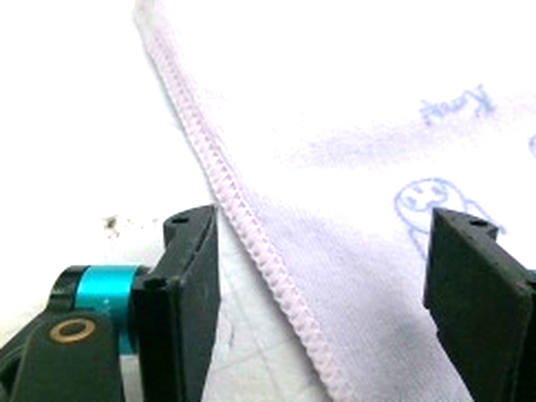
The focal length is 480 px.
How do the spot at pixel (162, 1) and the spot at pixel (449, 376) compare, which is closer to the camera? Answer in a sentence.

Of the two, the spot at pixel (162, 1) and the spot at pixel (449, 376), the one nearest the camera is the spot at pixel (449, 376).

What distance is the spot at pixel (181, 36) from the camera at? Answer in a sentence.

In camera coordinates, the spot at pixel (181, 36) has a depth of 0.154 m.

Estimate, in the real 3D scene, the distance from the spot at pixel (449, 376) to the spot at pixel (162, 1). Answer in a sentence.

The Euclidean distance from the spot at pixel (449, 376) to the spot at pixel (162, 1) measures 0.140 m.

